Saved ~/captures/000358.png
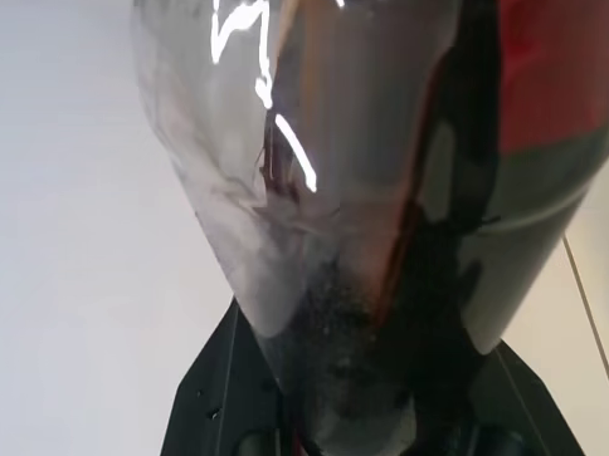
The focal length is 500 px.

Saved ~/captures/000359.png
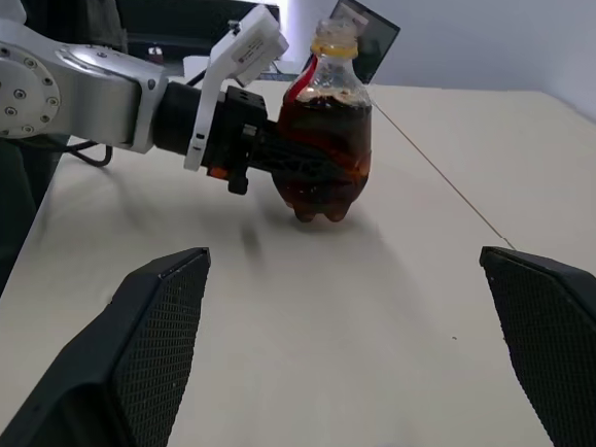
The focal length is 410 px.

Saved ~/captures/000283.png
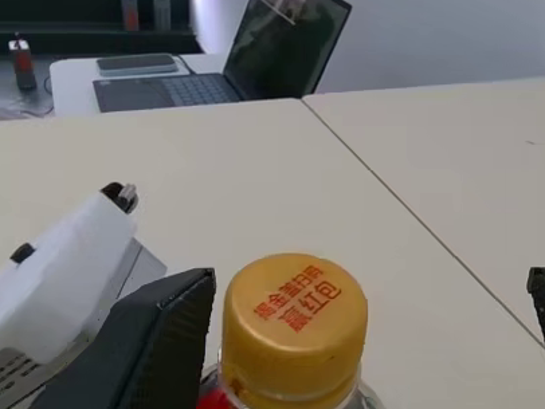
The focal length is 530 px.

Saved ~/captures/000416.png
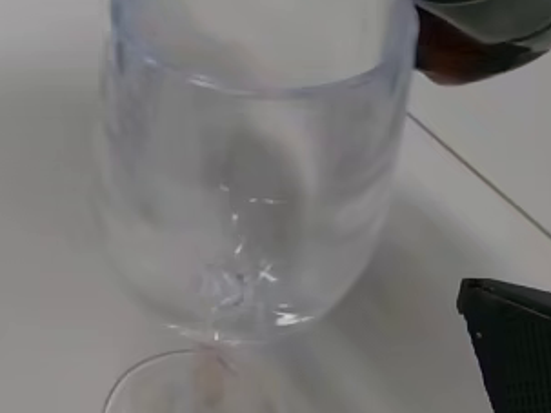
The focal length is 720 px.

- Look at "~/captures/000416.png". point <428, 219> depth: 358 mm
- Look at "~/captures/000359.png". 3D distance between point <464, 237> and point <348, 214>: 104 mm
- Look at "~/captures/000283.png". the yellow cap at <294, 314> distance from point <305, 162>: 371 mm
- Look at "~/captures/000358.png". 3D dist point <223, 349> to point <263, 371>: 7 mm
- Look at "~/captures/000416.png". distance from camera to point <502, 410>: 97 mm
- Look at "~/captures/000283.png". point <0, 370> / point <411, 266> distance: 286 mm
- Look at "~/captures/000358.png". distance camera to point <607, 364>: 235 mm
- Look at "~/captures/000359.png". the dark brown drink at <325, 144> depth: 298 mm
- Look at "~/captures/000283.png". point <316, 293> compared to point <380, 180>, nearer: point <316, 293>
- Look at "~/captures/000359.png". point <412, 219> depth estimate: 365 mm
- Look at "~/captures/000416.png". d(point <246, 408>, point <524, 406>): 183 mm
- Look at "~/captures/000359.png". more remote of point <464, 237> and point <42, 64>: point <464, 237>
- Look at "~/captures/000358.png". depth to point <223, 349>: 70 mm
